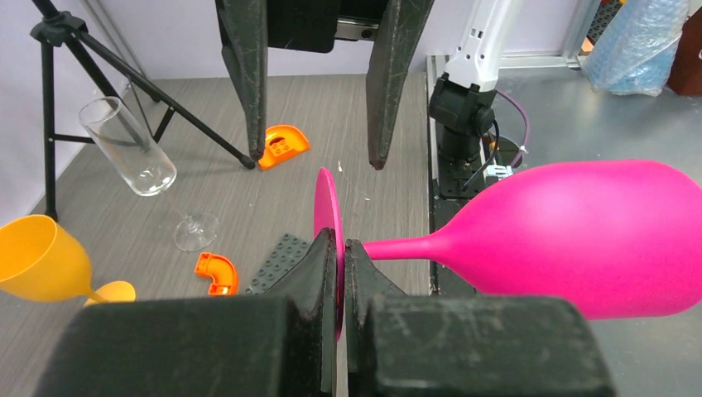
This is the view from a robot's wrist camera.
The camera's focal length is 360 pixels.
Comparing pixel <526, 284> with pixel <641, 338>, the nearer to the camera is pixel <526, 284>.
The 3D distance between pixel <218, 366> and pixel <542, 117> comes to 74.4 cm.
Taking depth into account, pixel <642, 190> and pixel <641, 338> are 37.7 cm apart.
